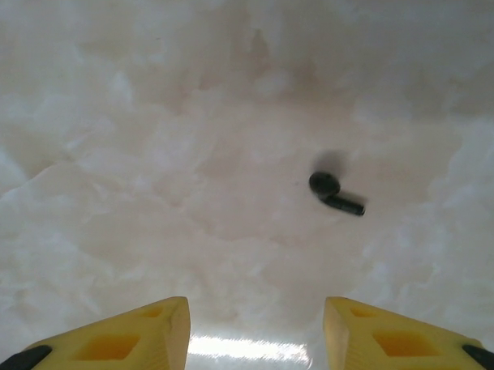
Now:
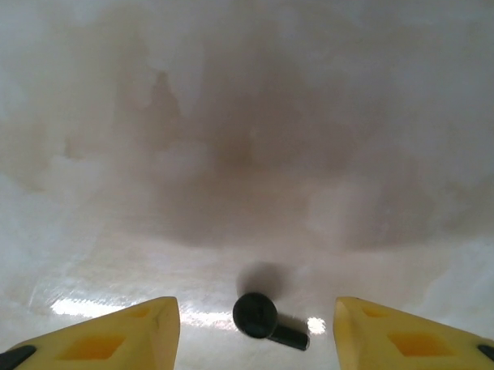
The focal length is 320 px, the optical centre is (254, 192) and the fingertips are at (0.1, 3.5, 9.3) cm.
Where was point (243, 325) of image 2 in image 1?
[314, 188]
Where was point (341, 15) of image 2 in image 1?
out of view
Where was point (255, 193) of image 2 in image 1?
[318, 100]
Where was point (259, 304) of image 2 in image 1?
[327, 174]
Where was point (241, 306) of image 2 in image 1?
[314, 176]
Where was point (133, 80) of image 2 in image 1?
[241, 37]
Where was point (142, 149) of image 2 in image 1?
[245, 78]
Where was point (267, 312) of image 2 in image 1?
[332, 178]
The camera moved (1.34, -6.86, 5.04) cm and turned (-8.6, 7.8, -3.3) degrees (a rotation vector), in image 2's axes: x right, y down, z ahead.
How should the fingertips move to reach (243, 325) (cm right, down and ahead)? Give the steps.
Match in image 1: (314, 188)
Lens distortion: small
Corrected for the turn = (314, 188) rotated by (8.6, -7.8, 3.3) degrees = (272, 142)
Disparity in y = 142 - 325 = -183 px
Pixels from centre = 142 - 192 = -50 px
Depth = (focal length × move down - pixels from centre × move ahead) / disparity = (320 × (-6.86) - (-50) × 5.04) / (-183) = (-2195.2 - (-252)) / (-183) = -1943.2 / (-183) = 10.6 cm
Right of the camera = (x - centre x) × depth / focal length = (243 - 254) × 10.6 / 320 = -0.4 cm
Down from the camera = (y - centre y) × depth / focal length = (325 - 192) × 10.6 / 320 = 4.4 cm
From the fingertips = (right, down, depth) - fingertips = (-0.4, 4.4, 10.6) - (0.1, 3.5, 9.3) = (-0.5, 0.9, 1.3) cm
Is that point where the fingertips would close? maybe
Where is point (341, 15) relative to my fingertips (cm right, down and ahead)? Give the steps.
Match in image 1: out of view, so can't triangulate
Depth by eye ≈ 8.7 cm
Right of the camera = (x - centre x) × depth / focal length = (341 - 254) × 8.7 / 320 = 2.4 cm
Down from the camera = (y - centre y) × depth / focal length = (15 - 192) × 8.7 / 320 = -4.8 cm
From the fingertips = (right, down, depth) - fingertips = (2.4, -4.8, 8.7) - (0.1, 3.5, 9.3) = (2.3, -8.3, -0.6) cm
Is that point where the fingertips would close? no
